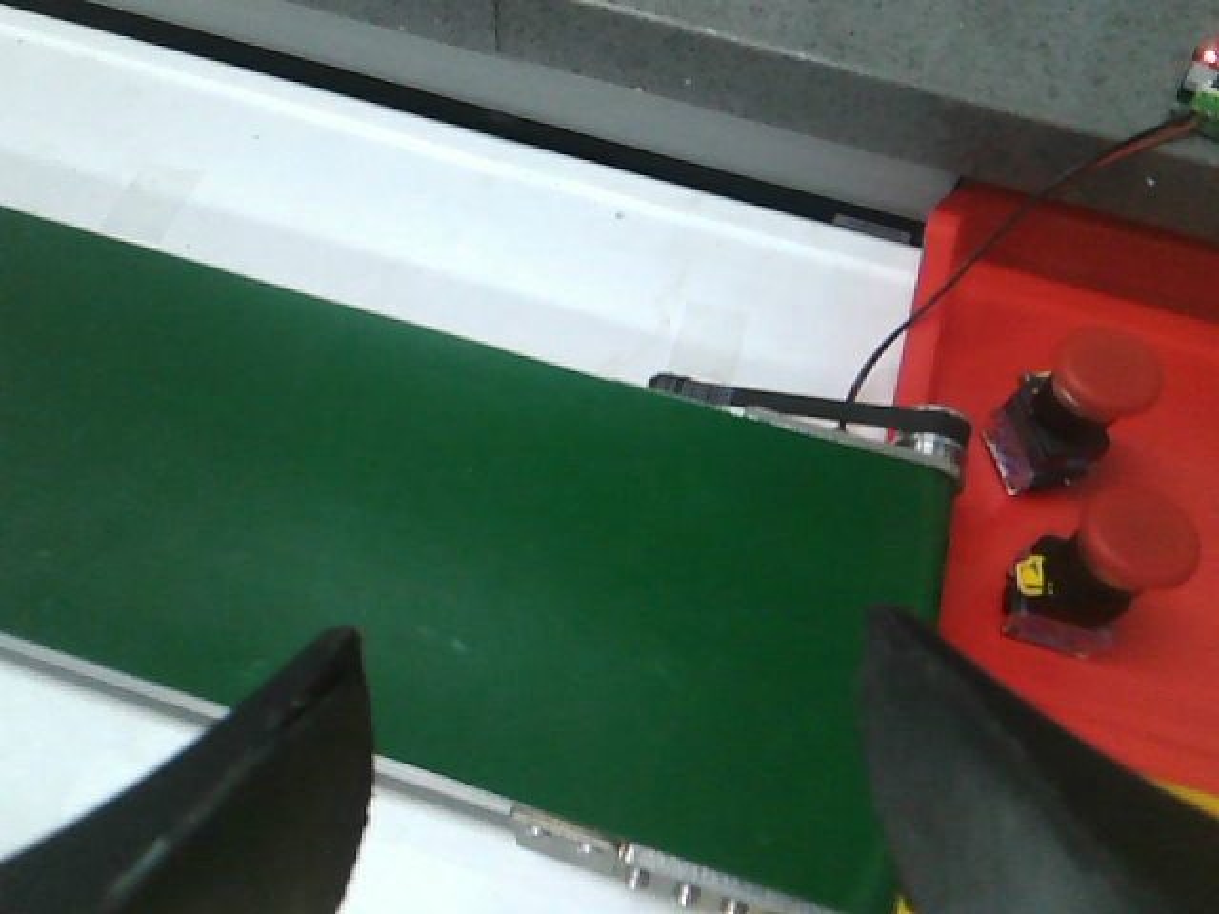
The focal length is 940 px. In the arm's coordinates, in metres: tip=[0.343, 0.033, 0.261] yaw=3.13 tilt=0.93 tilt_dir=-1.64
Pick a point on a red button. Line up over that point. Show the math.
Red button: at (1139, 543)
Where the gripper would land: (589, 884)
Offset right in the picture ≈ 0.178 m
Offset up in the picture ≈ 0.096 m
Picture right, in the arm's axes = (cos(yaw), sin(yaw)) = (cos(3.13), sin(3.13)) = (-1.000, 0.012)
Picture up, in the arm's axes = (-sin(yaw), cos(yaw)) = (-0.012, -1.000)
Move = offset right × picture right + offset up × picture up = 0.178 × (-1.000, 0.012) + 0.096 × (-0.012, -1.000) = (-0.179, -0.094) m
Goal = tip + move = (0.343, 0.033) + (-0.179, -0.094) = (0.164, -0.061) m
Length of the move = √((-0.179)² + (-0.094)²) = 0.202 m
Lined up to begin with (within 0.02 m)? 0.202 ≥ 0.02, so no
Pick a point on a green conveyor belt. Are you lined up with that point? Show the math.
Green conveyor belt: at (606, 585)
Where the gripper would land: (589, 884)
Offset right in the picture ≈ 0.006 m
Offset up in the picture ≈ 0.085 m
Picture right, in the arm's axes = (cos(yaw), sin(yaw)) = (cos(3.13), sin(3.13)) = (-1.000, 0.012)
Picture up, in the arm's axes = (-sin(yaw), cos(yaw)) = (-0.012, -1.000)
Move = offset right × picture right + offset up × picture up = 0.006 × (-1.000, 0.012) + 0.085 × (-0.012, -1.000) = (-0.007, -0.085) m
Goal = tip + move = (0.343, 0.033) + (-0.007, -0.085) = (0.336, -0.052) m
Length of the move = √((-0.007)² + (-0.085)²) = 0.085 m
Lined up (within 0.02 m)? 0.085 ≥ 0.02, so no
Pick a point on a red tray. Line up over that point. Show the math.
Red tray: at (1077, 267)
Where the gripper would land: (589, 884)
Offset right in the picture ≈ 0.232 m
Offset up in the picture ≈ 0.266 m
Picture right, in the arm's axes = (cos(yaw), sin(yaw)) = (cos(3.13), sin(3.13)) = (-1.000, 0.012)
Picture up, in the arm's axes = (-sin(yaw), cos(yaw)) = (-0.012, -1.000)
Move = offset right × picture right + offset up × picture up = 0.232 × (-1.000, 0.012) + 0.266 × (-0.012, -1.000) = (-0.235, -0.263) m
Goal = tip + move = (0.343, 0.033) + (-0.235, -0.263) = (0.108, -0.230) m
Length of the move = √((-0.235)² + (-0.263)²) = 0.353 m
Lined up to begin with (within 0.02 m)? 0.353 ≥ 0.02, so no
